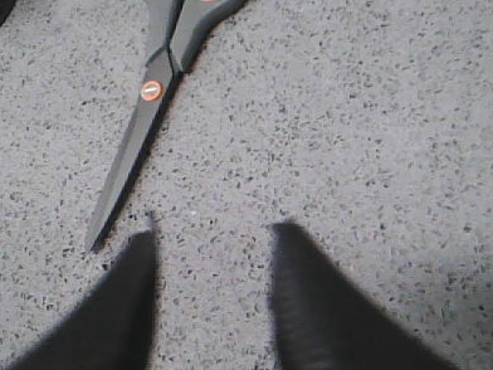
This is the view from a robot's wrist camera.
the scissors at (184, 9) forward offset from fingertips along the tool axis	21.6 cm
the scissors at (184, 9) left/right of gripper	left
